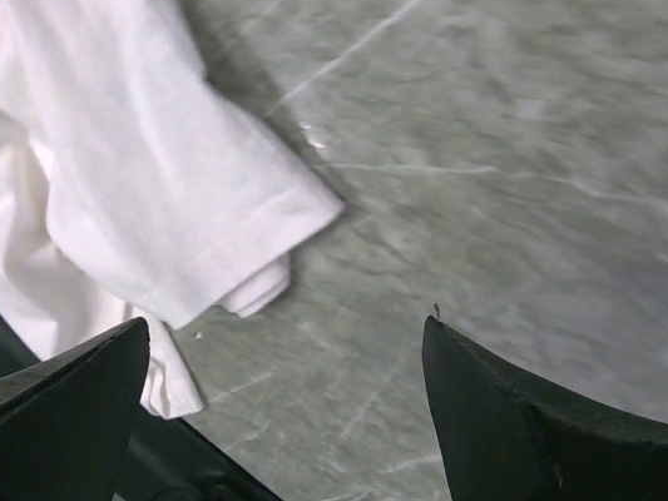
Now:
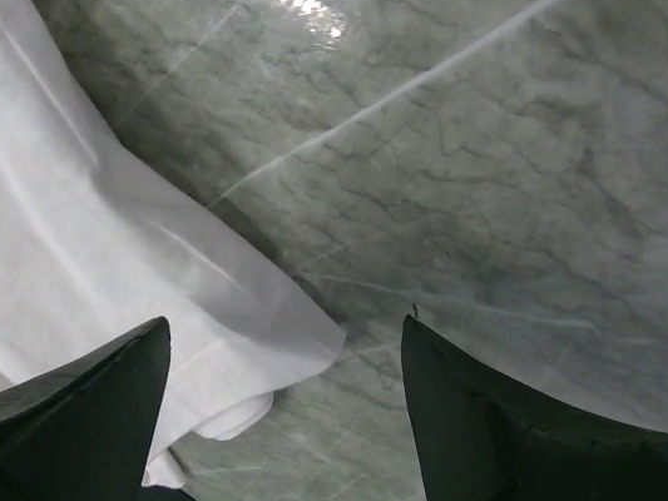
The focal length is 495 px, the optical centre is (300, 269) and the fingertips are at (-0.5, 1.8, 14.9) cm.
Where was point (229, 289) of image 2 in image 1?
[271, 160]
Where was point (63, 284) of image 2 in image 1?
[154, 169]
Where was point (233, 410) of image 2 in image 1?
[261, 273]
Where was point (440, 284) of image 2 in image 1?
[404, 156]
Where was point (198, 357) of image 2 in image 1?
[241, 227]
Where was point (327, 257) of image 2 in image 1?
[331, 149]
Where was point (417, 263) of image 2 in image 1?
[389, 143]
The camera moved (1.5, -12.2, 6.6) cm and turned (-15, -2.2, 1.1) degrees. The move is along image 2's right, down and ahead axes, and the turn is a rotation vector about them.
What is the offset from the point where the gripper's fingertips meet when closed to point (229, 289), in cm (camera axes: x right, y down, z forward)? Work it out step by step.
In image 1: (271, 160)
Lens distortion: small
Without the rotation = (271, 160) rotated by (15, 2.2, -1.1) degrees = (285, 13)
Parallax in y = 13 - 289 = -276 px
Pixels from centre = 13 - 269 = -256 px
Depth = (focal length * move down - pixels from centre * move ahead) / parallax = (495 * (-12.2) - (-256) * 6.6) / (-276) = (-6039 - (-1689.6)) / (-276) = -4349.4 / (-276) = 15.8 cm
Right of the camera = (x - centre x) * depth / focal length = (229 - 300) * 15.8 / 495 = -2.3 cm
Down from the camera = (y - centre y) * depth / focal length = (289 - 269) * 15.8 / 495 = 0.6 cm
From the fingertips = (right, down, depth) - fingertips = (-2.3, 0.6, 15.8) - (-0.5, 1.8, 14.9) = (-1.8, -1.2, 0.9) cm
If I closed now, would that point be between the fingertips? maybe
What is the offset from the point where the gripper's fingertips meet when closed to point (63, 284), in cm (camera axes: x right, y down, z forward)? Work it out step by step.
In image 1: (154, 169)
Lens distortion: small
Without the rotation = (154, 169) rotated by (15, 2.2, -1.1) degrees = (159, 28)
Parallax in y = 28 - 284 = -256 px
Pixels from centre = 28 - 269 = -241 px
Depth = (focal length * move down - pixels from centre * move ahead) / parallax = (495 * (-12.2) - (-241) * 6.6) / (-256) = (-6039 - (-1590.6)) / (-256) = -4448.4 / (-256) = 17.4 cm
Right of the camera = (x - centre x) * depth / focal length = (63 - 300) * 17.4 / 495 = -8.3 cm
Down from the camera = (y - centre y) * depth / focal length = (284 - 269) * 17.4 / 495 = 0.5 cm
From the fingertips = (right, down, depth) - fingertips = (-8.3, 0.5, 17.4) - (-0.5, 1.8, 14.9) = (-7.8, -1.3, 2.5) cm
If I closed now, would that point be between the fingertips? no
